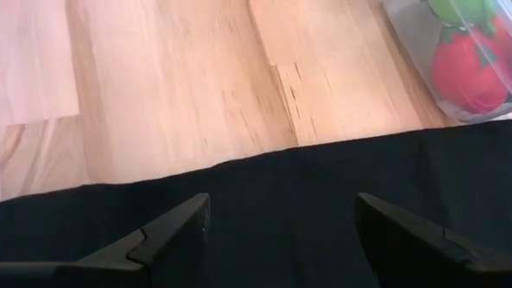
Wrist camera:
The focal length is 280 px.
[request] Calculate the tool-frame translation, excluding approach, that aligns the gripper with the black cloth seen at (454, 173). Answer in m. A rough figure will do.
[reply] right by 0.14m, down by 0.03m
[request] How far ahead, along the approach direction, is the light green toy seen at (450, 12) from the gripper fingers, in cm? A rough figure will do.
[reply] 11cm
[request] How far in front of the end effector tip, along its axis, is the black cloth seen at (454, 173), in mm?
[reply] 101mm
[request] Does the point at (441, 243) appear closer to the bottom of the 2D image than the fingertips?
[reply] yes
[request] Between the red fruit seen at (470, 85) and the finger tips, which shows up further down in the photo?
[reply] the finger tips
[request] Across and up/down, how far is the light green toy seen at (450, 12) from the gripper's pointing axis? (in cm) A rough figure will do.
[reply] right by 12cm, up by 8cm
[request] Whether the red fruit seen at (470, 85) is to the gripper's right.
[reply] yes
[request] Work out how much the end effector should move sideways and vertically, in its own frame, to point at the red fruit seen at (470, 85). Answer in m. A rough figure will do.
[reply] right by 0.14m, up by 0.03m
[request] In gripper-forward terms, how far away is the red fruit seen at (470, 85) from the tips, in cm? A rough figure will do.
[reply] 11cm
